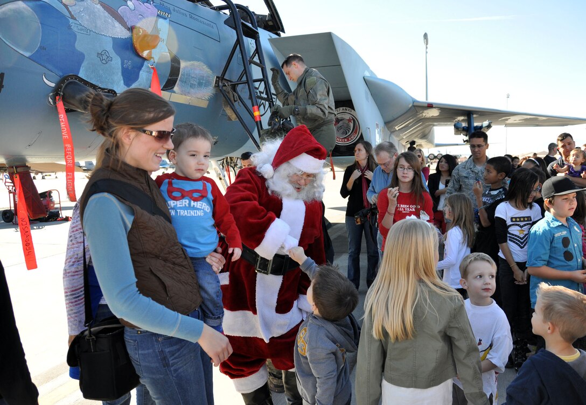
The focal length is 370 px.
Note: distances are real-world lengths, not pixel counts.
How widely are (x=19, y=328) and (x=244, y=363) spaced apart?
2.99 metres

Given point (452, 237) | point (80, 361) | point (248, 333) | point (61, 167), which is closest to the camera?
point (80, 361)

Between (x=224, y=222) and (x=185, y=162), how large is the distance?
1.17 feet

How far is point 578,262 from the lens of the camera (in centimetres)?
269

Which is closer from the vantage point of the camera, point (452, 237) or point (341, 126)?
point (452, 237)

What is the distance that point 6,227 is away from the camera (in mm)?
11852

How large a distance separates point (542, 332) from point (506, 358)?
433 mm

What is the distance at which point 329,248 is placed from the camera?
2.81 m

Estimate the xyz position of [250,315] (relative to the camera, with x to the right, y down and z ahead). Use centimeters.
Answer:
(-27, 71, 235)

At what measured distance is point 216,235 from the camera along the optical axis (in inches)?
70.9

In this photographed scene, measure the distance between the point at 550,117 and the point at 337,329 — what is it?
12.8 metres

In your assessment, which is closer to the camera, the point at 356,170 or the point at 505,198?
the point at 505,198

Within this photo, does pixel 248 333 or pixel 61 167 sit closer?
pixel 248 333

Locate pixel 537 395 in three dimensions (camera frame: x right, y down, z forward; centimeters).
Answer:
(95, 75, 145)

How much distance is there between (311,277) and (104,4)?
3.62 m

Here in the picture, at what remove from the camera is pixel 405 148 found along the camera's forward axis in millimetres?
17938

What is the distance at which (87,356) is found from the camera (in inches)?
55.1

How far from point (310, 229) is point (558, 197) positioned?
1.80 m

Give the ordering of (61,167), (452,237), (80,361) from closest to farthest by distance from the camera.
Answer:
1. (80,361)
2. (452,237)
3. (61,167)

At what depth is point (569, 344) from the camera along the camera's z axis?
1646 mm

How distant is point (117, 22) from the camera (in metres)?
3.94

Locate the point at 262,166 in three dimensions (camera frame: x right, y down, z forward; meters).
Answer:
(-0.20, -0.24, 2.45)

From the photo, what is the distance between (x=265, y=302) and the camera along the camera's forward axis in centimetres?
229
